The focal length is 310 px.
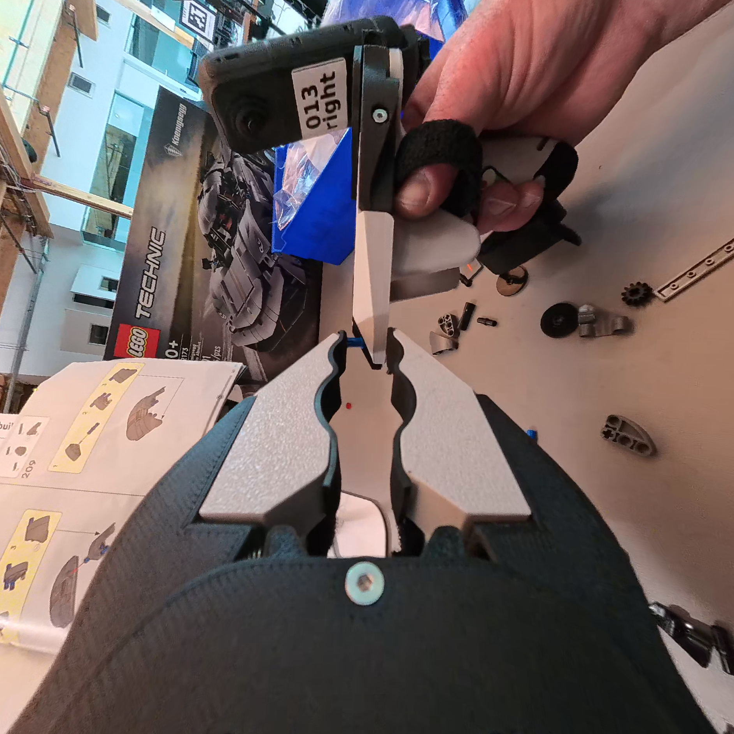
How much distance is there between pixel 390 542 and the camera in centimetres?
31.3

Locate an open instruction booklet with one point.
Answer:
[95, 438]

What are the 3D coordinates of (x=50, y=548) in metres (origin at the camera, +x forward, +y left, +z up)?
(0.244, 0.246, -0.141)

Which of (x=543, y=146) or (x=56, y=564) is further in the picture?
(x=56, y=564)

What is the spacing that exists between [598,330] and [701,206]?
76mm

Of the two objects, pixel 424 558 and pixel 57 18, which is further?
pixel 57 18

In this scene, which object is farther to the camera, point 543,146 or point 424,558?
point 543,146

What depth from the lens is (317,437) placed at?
0.080 metres

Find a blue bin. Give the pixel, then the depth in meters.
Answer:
(317,211), 0.380 meters

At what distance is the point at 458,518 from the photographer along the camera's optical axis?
0.206 feet

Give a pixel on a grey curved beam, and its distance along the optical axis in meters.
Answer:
(626, 435), 0.171 meters

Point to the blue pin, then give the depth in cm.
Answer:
(355, 342), 14.7 cm

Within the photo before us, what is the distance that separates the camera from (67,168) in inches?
194.76

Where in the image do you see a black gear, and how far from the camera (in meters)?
[636, 293], 0.179 meters

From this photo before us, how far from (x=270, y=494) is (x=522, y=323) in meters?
0.226

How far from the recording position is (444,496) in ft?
0.217

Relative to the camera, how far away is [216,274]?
43.4 centimetres

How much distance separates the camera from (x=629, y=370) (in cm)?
18.0

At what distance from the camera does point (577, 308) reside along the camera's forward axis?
0.207 m

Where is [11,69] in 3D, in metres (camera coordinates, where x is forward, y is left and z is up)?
(3.948, 4.500, 3.774)

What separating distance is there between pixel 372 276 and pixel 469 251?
4.9 cm

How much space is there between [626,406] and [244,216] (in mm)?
506
